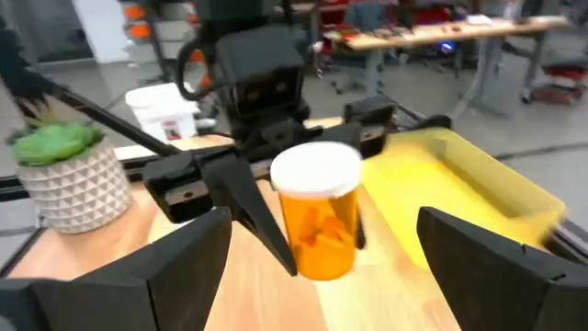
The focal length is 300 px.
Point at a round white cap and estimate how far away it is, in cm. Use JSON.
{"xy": [315, 171], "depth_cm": 14.3}
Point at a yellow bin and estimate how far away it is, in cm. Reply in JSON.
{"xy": [432, 170], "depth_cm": 54.4}
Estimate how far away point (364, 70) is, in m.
3.450
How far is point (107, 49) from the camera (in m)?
4.201
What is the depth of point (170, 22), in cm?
234.7
